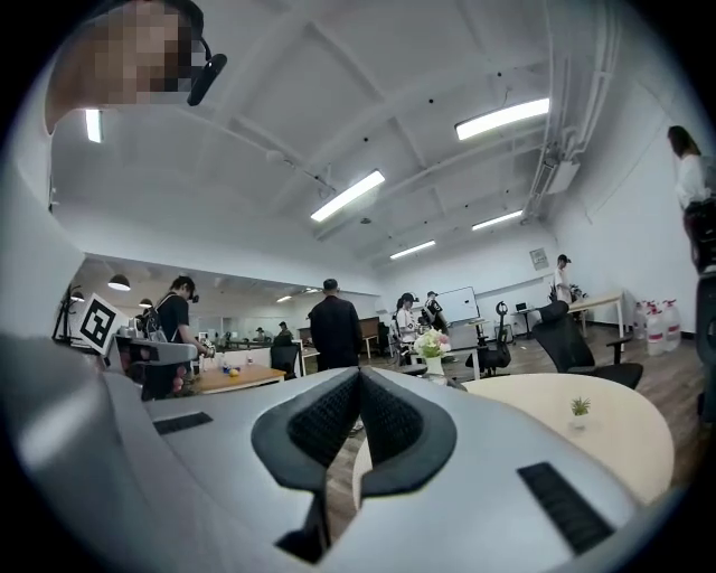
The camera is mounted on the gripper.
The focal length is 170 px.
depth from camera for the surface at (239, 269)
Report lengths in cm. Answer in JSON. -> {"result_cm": 247.2}
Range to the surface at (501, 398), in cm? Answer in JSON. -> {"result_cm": 52.6}
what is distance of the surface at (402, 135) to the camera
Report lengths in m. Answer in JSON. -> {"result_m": 2.054}
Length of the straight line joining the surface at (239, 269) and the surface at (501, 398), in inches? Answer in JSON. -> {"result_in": 132.9}
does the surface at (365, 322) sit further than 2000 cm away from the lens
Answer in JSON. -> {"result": false}
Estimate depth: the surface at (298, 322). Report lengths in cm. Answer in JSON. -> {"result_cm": 633.5}
